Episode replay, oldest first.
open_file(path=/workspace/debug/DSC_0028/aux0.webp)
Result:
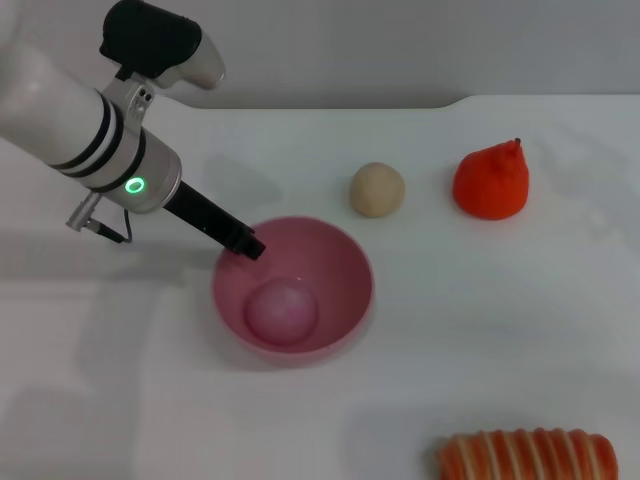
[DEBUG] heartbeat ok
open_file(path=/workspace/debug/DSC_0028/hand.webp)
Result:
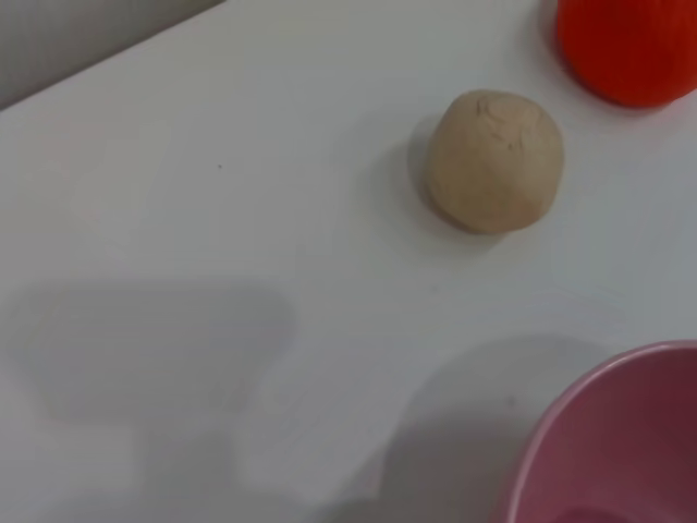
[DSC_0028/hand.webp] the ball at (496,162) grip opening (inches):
2.2
